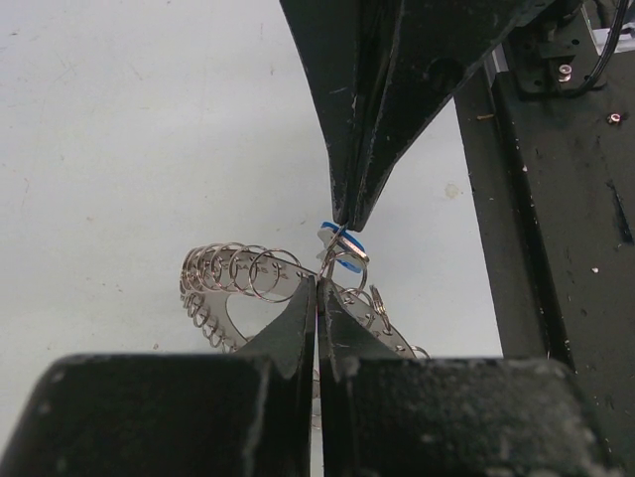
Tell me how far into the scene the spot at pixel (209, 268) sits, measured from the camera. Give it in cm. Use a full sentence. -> The spot at pixel (209, 268) has a depth from the camera of 18.7 centimetres.
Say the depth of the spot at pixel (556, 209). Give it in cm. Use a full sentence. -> From the viewpoint of this photo, the spot at pixel (556, 209) is 29.1 centimetres away.
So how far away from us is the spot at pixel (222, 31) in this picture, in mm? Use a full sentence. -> Looking through the camera, the spot at pixel (222, 31) is about 397 millimetres away.
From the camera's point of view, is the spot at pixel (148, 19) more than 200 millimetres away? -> yes
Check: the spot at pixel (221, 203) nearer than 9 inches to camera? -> no
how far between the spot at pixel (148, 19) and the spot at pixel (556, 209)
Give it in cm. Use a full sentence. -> Measured point to point, the spot at pixel (148, 19) and the spot at pixel (556, 209) are 44.2 centimetres apart.
